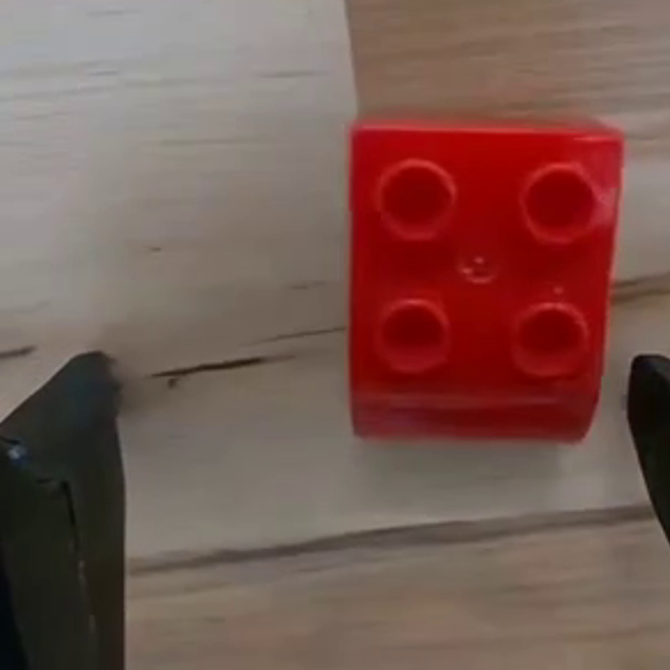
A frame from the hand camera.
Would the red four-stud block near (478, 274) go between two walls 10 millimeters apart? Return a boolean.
False
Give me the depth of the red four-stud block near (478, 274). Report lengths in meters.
0.091 meters
